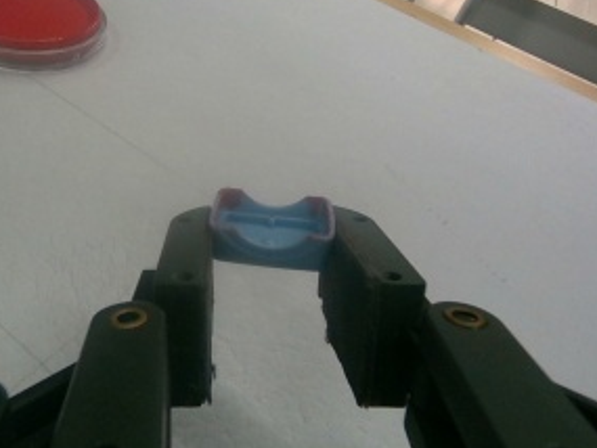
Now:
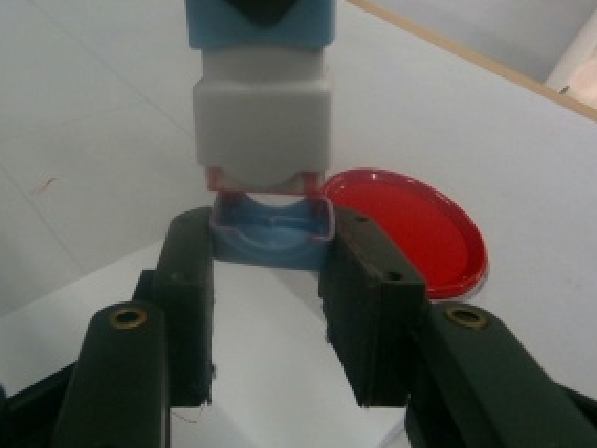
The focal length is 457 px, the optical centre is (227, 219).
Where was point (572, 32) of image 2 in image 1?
out of view
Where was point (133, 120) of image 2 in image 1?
out of view
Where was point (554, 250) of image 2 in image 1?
[193, 36]
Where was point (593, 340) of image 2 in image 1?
[188, 83]
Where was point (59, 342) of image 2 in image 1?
out of view
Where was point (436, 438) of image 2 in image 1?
on the gripper
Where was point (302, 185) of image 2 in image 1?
moved
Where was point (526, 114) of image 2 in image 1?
out of view
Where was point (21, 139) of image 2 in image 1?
out of view
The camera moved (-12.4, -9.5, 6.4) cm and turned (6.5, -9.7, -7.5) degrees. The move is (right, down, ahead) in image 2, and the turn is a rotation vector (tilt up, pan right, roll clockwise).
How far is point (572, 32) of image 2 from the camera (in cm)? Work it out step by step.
Same point in image 1: out of view, so can't triangulate
Depth by eye ≈ 133.0 cm
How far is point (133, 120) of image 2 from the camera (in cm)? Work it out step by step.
Same point in image 1: out of view, so can't triangulate
Depth by eye ≈ 24.4 cm
